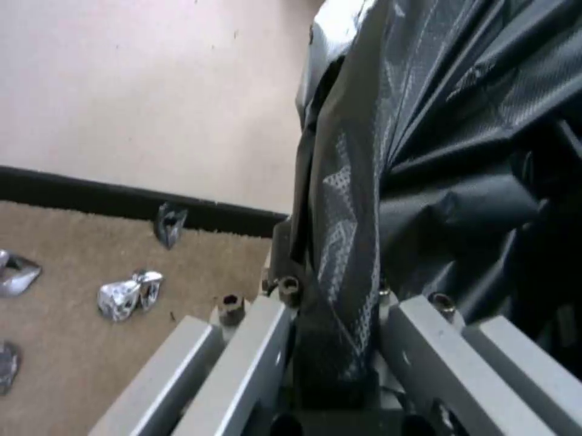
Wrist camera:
Q1. Is the spot at <191, 189> more distant from the camera than 15 inches?
A1. yes

Q2. Do you think the spot at <135, 107> or the spot at <199, 197> is closer to the camera?
A2. spot at <135, 107>

Q3. From the camera, how far is the spot at <210, 137>, in inches? Digits only.
A3. 18.4

Q4. please estimate depth for the spot at <128, 122>
Report lengths in inches. Digits only.
A4. 16.9

Q5. depth from camera for the spot at <53, 410>
Report lengths in inches. Digits only.
A5. 14.3

Q6. distance from camera to the spot at <15, 133>, in inches? Digits only.
A6. 16.2

